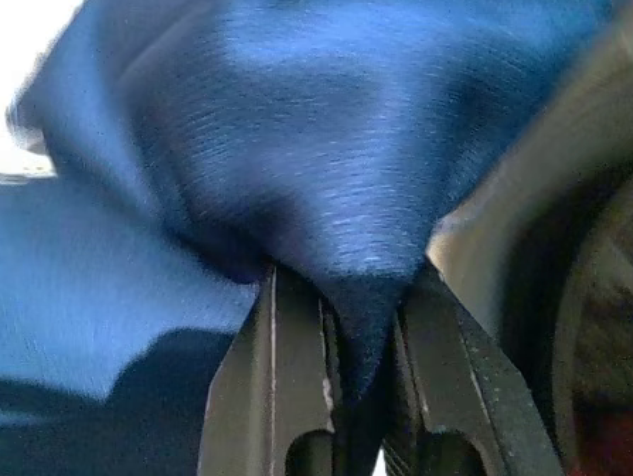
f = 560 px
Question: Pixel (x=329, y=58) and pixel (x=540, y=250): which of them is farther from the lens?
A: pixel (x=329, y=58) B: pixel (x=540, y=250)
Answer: B

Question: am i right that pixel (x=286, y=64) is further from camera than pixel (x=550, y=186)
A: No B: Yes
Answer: A

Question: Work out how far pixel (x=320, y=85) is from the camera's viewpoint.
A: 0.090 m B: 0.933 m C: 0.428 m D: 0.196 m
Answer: A

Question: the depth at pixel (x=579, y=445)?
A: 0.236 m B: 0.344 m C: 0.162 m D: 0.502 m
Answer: B

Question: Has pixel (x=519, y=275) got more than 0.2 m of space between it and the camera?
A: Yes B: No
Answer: A

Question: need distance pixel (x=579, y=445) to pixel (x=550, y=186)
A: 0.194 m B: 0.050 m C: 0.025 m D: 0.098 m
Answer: A

